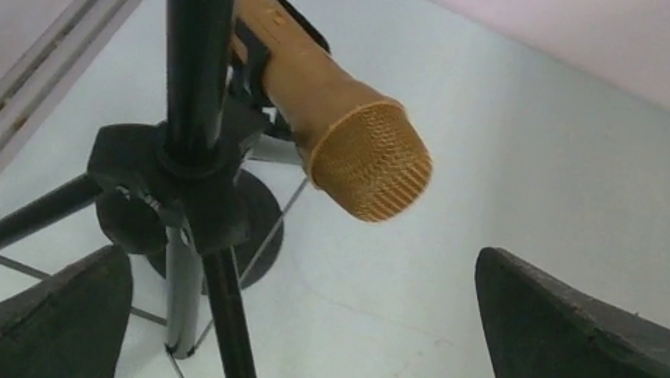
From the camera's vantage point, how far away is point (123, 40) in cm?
55.3

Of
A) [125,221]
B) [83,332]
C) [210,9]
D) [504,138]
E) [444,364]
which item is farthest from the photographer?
[504,138]

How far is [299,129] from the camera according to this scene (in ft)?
0.851

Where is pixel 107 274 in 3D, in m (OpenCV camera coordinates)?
(-0.051, 0.019, 0.132)

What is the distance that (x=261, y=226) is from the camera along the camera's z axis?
0.486m

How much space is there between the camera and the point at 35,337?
98mm

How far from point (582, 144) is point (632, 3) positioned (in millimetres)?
153

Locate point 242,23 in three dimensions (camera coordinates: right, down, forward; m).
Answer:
(-0.045, -0.080, 0.288)

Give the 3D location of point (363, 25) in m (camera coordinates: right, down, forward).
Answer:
(0.030, -0.176, 0.656)

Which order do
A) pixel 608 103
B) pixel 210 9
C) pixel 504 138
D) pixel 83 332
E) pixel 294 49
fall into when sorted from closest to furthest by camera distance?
1. pixel 83 332
2. pixel 210 9
3. pixel 294 49
4. pixel 504 138
5. pixel 608 103

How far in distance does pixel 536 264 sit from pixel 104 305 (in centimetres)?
49.1

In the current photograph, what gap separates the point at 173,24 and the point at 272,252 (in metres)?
0.336

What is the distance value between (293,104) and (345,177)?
0.044 metres

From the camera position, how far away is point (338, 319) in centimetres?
47.5

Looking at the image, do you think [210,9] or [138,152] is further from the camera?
[138,152]

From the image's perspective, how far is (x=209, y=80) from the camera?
0.179 meters

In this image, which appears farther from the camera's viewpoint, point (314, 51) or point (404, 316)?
point (404, 316)

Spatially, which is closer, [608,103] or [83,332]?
[83,332]

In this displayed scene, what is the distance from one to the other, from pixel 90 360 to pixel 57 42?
1.743 ft

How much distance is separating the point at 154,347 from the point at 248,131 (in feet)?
0.807

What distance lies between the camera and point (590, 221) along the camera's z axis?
606mm

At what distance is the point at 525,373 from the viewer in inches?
4.69

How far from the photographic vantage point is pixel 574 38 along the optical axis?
2.276 feet
